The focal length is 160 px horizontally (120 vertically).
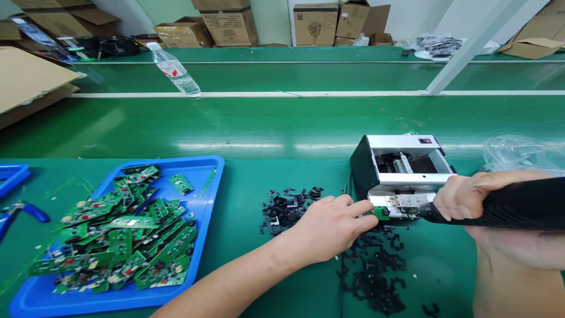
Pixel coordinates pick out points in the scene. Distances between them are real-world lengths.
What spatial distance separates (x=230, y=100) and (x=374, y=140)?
0.651 meters

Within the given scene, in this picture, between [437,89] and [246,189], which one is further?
[437,89]

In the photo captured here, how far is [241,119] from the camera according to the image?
0.595 metres

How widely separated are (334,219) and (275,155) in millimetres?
296

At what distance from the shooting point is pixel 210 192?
392 mm

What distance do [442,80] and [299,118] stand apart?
1.836ft

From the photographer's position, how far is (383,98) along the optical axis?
0.582m

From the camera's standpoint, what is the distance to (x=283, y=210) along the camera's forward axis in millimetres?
359

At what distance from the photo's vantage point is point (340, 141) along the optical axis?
18.47 inches

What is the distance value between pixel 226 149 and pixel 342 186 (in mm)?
359

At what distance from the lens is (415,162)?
308mm

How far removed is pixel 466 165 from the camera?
1.172ft

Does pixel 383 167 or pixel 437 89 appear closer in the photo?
pixel 383 167

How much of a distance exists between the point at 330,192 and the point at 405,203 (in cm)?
15.6

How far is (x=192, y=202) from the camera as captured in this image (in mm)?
416

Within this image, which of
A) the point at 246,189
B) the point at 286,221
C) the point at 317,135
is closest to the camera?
the point at 286,221

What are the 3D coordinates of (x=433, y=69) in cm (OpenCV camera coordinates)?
(90.9, -71.5, 79.5)

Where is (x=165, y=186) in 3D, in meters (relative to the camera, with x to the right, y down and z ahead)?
(-0.279, 0.086, 0.447)

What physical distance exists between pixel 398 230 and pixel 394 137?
0.250 m

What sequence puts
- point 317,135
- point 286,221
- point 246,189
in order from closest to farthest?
point 286,221 → point 246,189 → point 317,135

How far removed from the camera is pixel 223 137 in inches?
21.49

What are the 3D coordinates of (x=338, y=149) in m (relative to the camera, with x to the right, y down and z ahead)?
(0.162, -0.036, 0.449)
